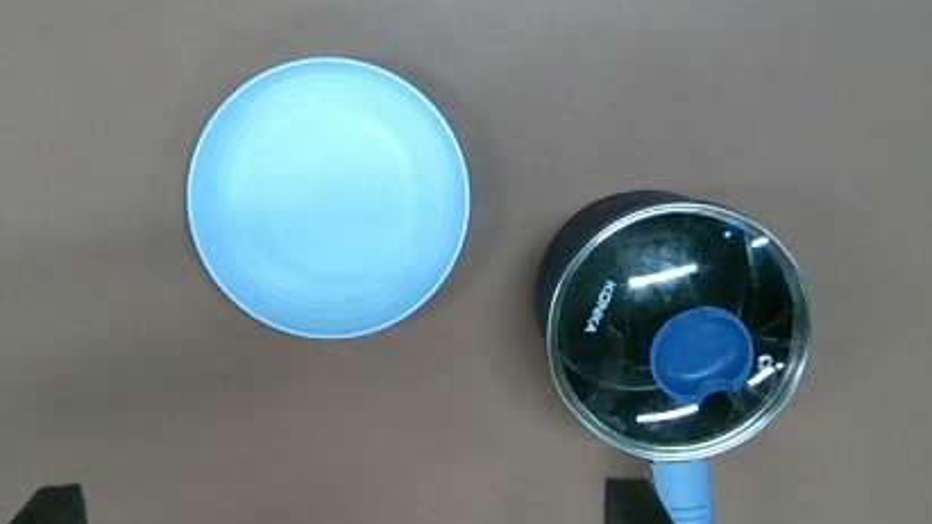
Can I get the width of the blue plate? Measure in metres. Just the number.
0.201
